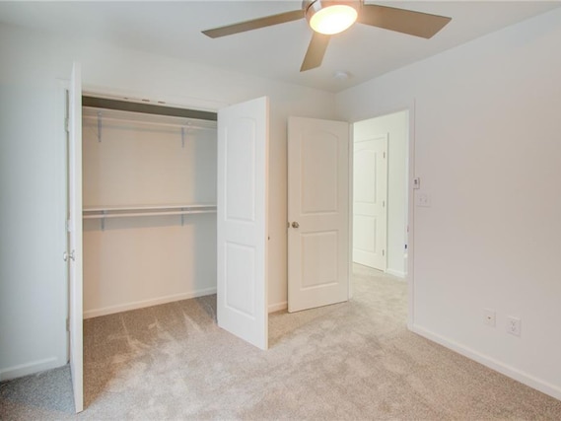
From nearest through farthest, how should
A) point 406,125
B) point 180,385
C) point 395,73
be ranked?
point 180,385
point 395,73
point 406,125

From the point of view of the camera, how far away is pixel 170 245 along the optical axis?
3507mm

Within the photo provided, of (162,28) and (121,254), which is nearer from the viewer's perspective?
(162,28)

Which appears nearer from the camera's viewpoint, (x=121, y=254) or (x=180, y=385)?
(x=180, y=385)

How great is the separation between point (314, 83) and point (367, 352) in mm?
2623

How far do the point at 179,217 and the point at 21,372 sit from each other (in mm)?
1884

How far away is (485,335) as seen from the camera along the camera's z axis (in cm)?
239

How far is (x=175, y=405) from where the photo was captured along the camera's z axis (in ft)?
6.04

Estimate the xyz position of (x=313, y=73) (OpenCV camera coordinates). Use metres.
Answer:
(0.31, -1.33, 3.07)

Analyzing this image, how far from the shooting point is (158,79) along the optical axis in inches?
104

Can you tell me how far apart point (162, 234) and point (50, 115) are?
63.6 inches

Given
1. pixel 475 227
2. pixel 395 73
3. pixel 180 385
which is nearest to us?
pixel 180 385

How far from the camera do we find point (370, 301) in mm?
3644

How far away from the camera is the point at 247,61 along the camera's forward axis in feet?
9.07

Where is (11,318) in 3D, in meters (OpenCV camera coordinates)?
(-1.85, 0.74, 2.09)

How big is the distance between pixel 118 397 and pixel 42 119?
192cm

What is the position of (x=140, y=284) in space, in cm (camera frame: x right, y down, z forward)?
(-151, 80, 334)

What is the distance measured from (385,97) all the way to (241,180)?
1.66m

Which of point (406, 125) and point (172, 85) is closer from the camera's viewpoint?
point (172, 85)

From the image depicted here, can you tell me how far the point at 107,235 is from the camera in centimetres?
315

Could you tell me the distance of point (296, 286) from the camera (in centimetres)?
330

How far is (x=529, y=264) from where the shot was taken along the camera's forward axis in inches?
84.3

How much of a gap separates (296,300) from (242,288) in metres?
0.82
